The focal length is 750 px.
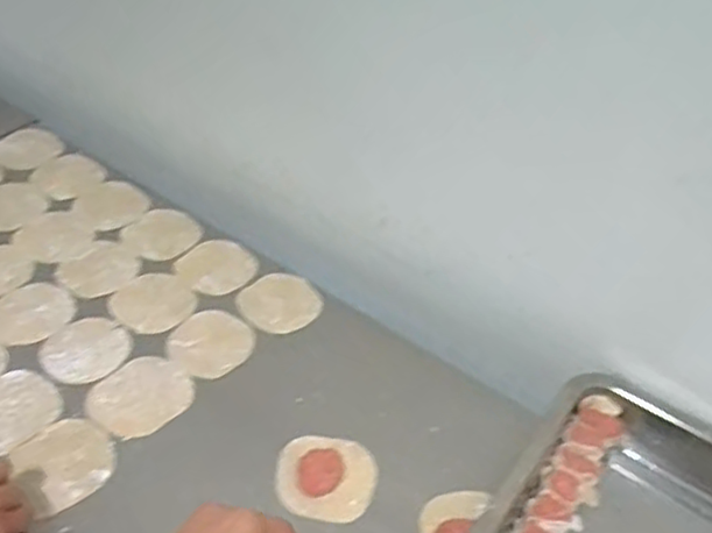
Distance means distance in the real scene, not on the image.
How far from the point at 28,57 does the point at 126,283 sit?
0.675 m

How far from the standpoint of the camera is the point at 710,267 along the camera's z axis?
692mm

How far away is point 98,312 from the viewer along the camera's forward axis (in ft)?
2.357

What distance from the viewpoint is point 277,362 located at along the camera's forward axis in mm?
697

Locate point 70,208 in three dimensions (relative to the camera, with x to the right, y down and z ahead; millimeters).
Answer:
(-315, -64, 818)

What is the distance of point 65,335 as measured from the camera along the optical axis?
695 millimetres

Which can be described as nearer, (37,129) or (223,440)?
(223,440)

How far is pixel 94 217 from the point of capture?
2.662 feet

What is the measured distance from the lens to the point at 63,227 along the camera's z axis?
801 mm

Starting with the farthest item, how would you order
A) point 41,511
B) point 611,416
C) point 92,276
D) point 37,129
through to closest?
point 37,129 → point 92,276 → point 611,416 → point 41,511

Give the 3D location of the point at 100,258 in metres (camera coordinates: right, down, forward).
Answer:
(-0.267, -0.008, 0.776)

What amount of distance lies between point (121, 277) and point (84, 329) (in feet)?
0.247

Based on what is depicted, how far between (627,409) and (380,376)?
0.715ft

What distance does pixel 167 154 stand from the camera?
1.028m

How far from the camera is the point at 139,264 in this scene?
0.771 m

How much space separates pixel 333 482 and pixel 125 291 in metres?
0.293

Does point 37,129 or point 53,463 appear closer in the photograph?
point 53,463

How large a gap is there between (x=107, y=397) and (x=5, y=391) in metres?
0.089

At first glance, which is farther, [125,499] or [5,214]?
[5,214]

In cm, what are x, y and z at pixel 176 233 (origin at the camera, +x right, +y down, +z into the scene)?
(-19.4, -3.6, 80.5)

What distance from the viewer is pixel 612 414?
2.138 ft

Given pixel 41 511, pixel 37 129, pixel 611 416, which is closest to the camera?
pixel 41 511
